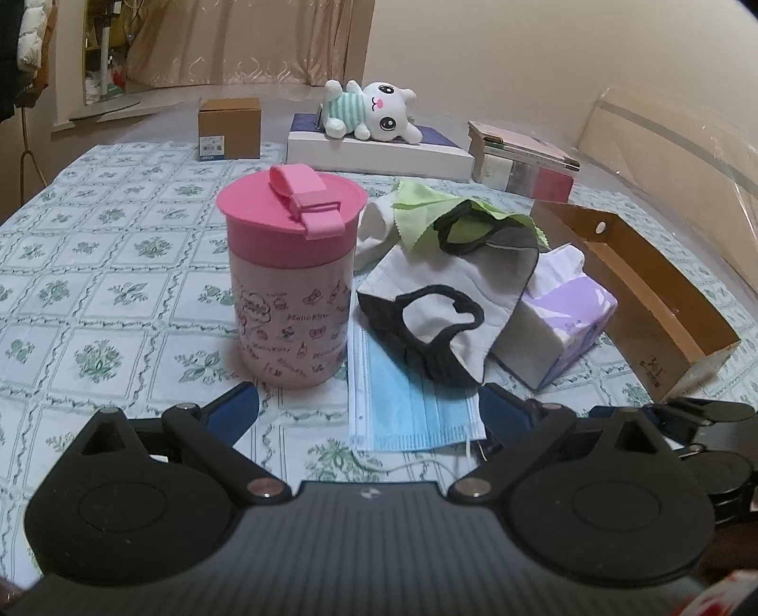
[request] Imagine someone sliding the cardboard box located at (227, 122) over to the green cloth located at (419, 204). Right or left, in the image?
[reply] Right.
[request] Is a gripper opening of 4.6 cm wide enough to fit around the pink cup? Reply YES or NO.
[reply] NO.
[request] Does the cardboard box located at (227, 122) appear to the left or to the right of the blue surgical mask in the frame?
[reply] Left.
[request] If the cardboard box located at (227, 122) stays put, does the blue surgical mask need a nudge closer to the camera or farther from the camera to meet it?
[reply] Farther.
[request] To place the blue surgical mask at the white plush bunny, would a person move it down or up in the picture?
[reply] Up.
